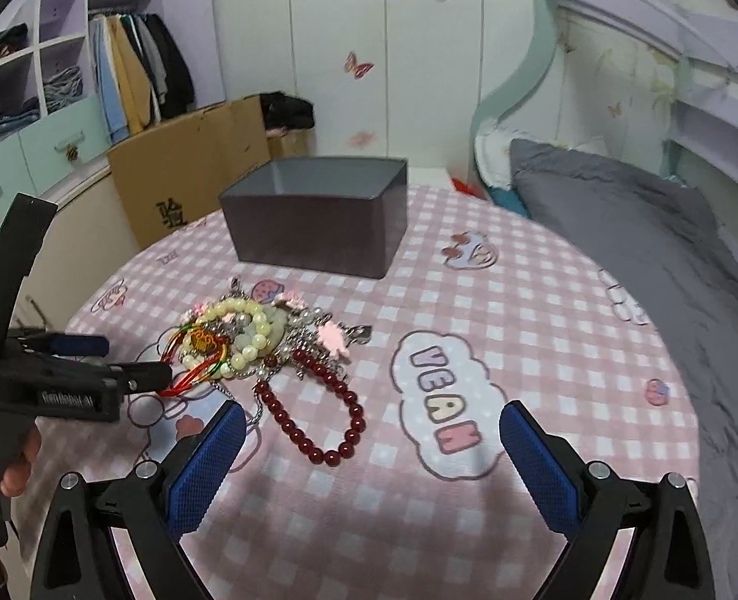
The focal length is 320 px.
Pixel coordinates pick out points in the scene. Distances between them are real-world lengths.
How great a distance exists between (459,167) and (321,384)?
141.3cm

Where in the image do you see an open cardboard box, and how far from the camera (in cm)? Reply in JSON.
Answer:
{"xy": [177, 170], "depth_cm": 71.1}

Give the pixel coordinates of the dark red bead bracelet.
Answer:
(321,417)

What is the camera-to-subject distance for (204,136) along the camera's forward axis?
0.648 m

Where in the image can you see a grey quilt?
[657, 268]

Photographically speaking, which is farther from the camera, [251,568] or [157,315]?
[157,315]

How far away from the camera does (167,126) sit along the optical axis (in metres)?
0.618

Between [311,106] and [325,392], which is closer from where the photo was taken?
[325,392]

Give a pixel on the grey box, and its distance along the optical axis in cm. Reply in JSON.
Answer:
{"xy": [316, 221], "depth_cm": 22.3}

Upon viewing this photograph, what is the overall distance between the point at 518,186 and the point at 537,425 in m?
1.081

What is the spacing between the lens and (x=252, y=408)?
0.537ft

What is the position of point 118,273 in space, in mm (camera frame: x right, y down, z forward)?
(-291, -35, 288)

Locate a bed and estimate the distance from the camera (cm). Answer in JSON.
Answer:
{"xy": [622, 228], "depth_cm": 69.5}

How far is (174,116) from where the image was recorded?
3.295ft

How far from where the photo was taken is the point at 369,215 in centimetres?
20.8

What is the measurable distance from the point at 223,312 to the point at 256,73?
4.589 ft

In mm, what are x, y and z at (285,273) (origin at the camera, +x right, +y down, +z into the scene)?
(-69, -22, 257)

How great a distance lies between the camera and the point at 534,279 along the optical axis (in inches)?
9.29

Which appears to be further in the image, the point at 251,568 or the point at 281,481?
the point at 281,481

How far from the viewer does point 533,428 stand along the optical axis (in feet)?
0.276

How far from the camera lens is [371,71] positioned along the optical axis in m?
1.087

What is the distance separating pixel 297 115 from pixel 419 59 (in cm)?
55.6

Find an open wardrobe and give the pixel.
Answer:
(135, 66)
